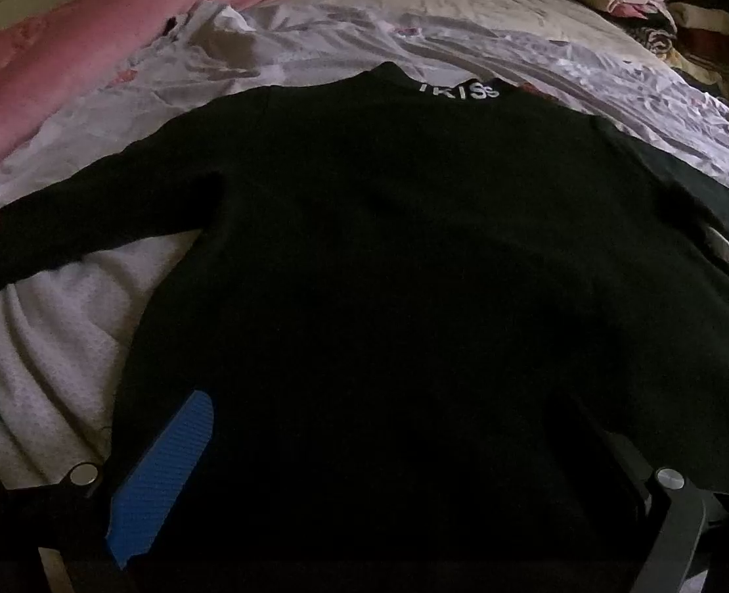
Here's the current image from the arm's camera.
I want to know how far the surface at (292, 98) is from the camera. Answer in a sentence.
The estimated depth of the surface at (292, 98) from the camera is 32.8 centimetres.
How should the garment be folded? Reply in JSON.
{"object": "long-sleeved top", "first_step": "fold the sleeves inward over the body", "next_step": "bring the hem up toward the collar", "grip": "gently pinch the fabric edge", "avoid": "pulling or stretching the fabric"}
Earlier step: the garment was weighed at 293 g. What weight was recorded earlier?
The recorded weight was 293 g.
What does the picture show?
A dark long-sleeved top with white lettering at the collar is spread out on a rumpled pale sheet, with gripper fingers at the lower edges.
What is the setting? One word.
Bed
